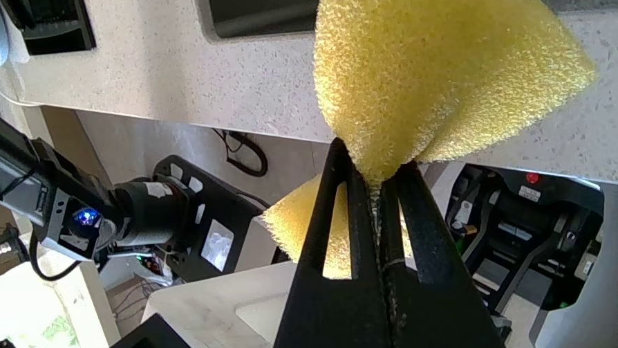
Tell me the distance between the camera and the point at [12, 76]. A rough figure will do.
1.02 meters
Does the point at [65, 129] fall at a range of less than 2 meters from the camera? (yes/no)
no
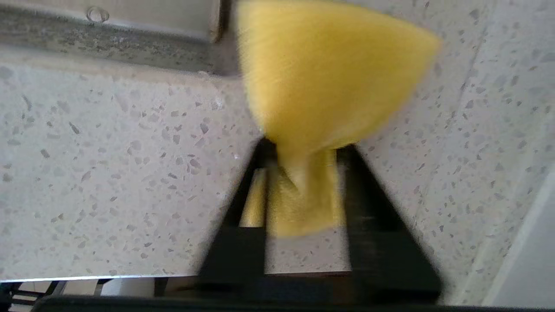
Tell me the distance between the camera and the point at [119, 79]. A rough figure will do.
0.11 meters
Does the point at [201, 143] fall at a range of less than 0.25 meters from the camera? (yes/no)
yes
